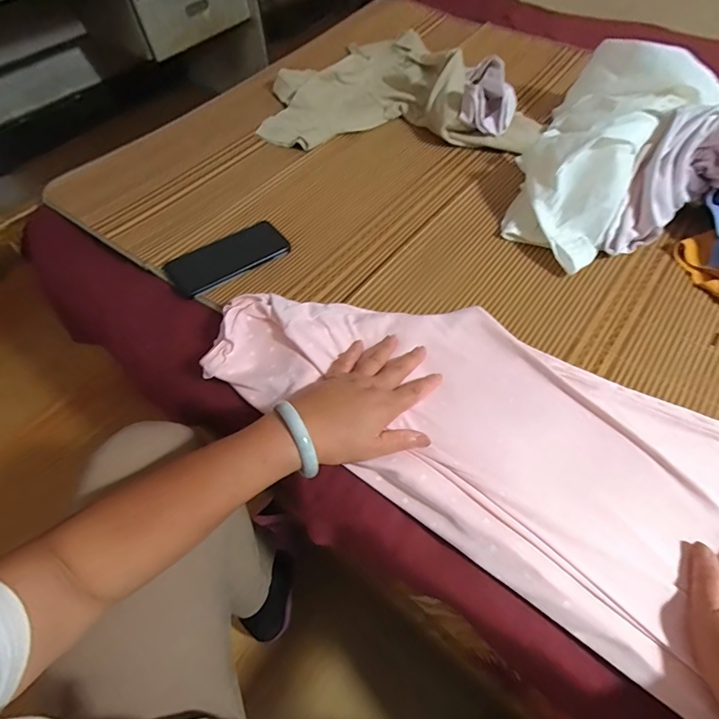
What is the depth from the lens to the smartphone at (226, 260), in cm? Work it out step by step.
Edges: (172, 286), (281, 233)
Physical size across the line of sight: about 17.0 cm
Size in pixels = sqrt((281 - 172)^2 + (286 - 233)^2) = 121 px
Focal length: about 410 px
Depth = focal length * physical size / size in pixels = 410 * 17.0 / 121 = 57.6 cm
